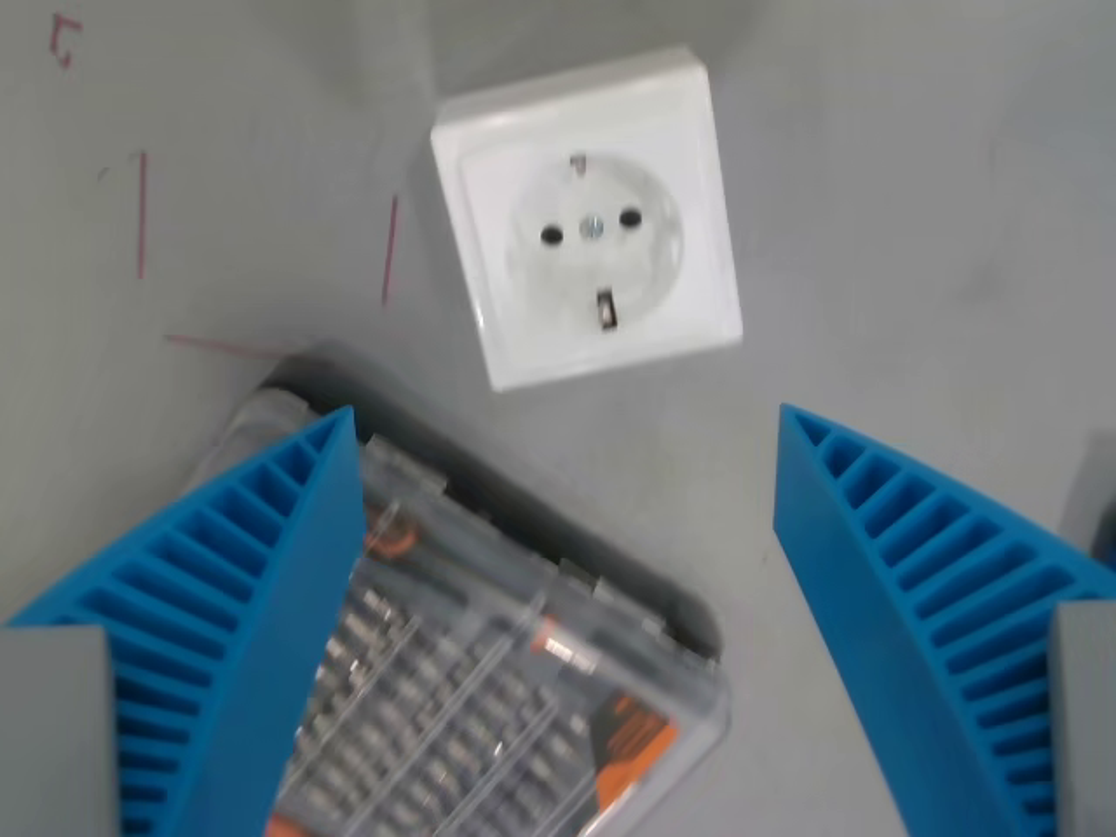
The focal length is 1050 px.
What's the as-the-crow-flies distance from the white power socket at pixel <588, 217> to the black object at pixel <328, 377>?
9.6 cm
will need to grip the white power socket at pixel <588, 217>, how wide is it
6.1 cm
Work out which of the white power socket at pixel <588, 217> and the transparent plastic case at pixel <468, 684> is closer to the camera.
the white power socket
